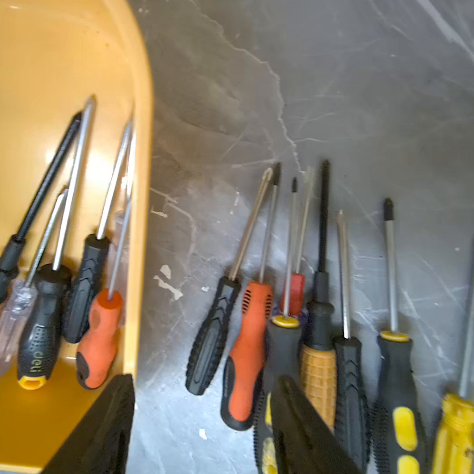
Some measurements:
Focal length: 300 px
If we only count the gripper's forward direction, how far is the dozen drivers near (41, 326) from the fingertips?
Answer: 77 millimeters.
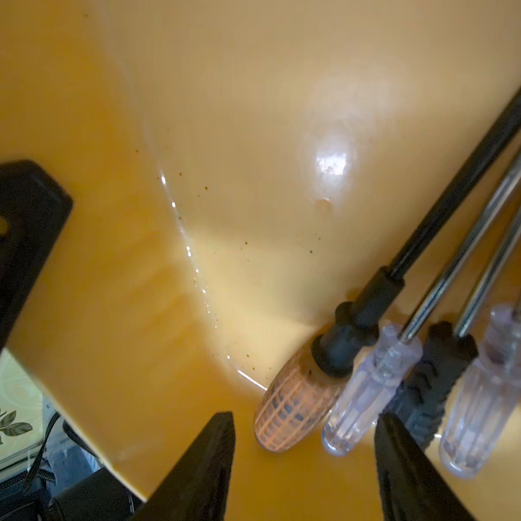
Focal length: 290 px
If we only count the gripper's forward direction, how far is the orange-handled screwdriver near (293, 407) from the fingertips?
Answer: 16 millimeters.
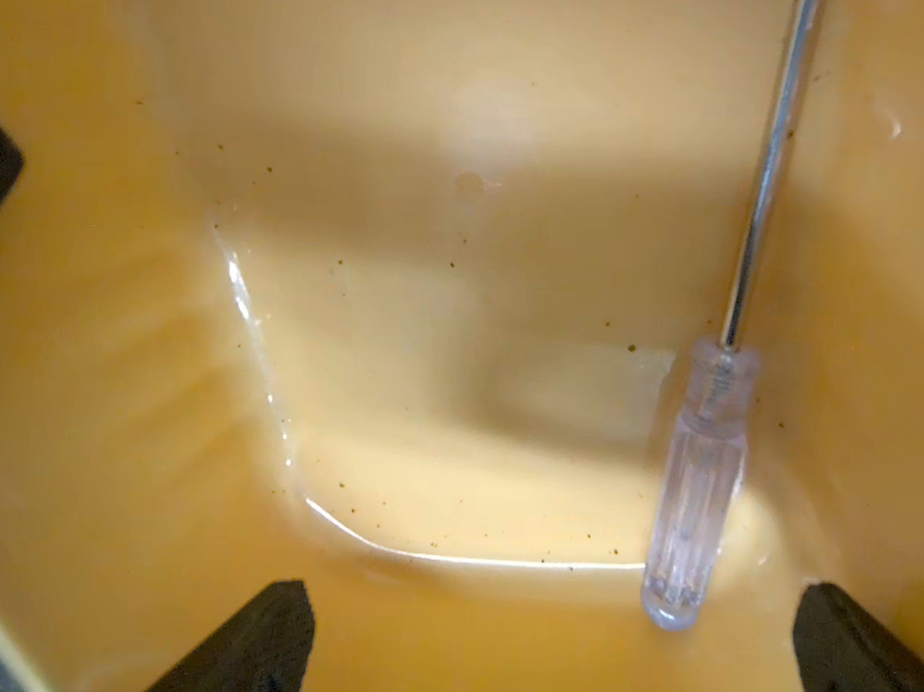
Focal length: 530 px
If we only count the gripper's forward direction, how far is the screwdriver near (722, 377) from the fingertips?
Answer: 45 millimeters.
